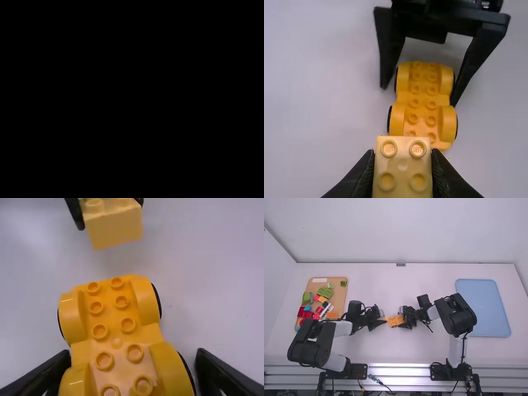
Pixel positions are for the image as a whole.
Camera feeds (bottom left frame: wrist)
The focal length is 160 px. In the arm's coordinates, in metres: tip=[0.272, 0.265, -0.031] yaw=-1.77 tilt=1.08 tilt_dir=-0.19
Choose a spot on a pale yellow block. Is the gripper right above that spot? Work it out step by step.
Pale yellow block: pixel (115, 229)
Going straight down, the gripper lands at: (133, 358)
Error right in the picture ≈ -0.009 m
Error up in the picture ≈ 0.061 m
Picture right, in the arm's axes = (cos(yaw), sin(yaw)) = (cos(-1.77), sin(-1.77)) = (-0.198, -0.980)
Picture up, in the arm's axes = (-sin(yaw), cos(yaw)) = (0.980, -0.198)
Move = error right × picture right + error up × picture up = -0.009 × (-0.198, -0.980) + 0.061 × (0.980, -0.198) = (0.062, -0.003) m
Goal = tip + move = (0.272, 0.265) + (0.062, -0.003) = (0.334, 0.262) m
Length of the move = √(0.062² + (-0.003)²) = 0.062 m
Lined up (within 0.02 m)? 0.062 ≥ 0.02, so no
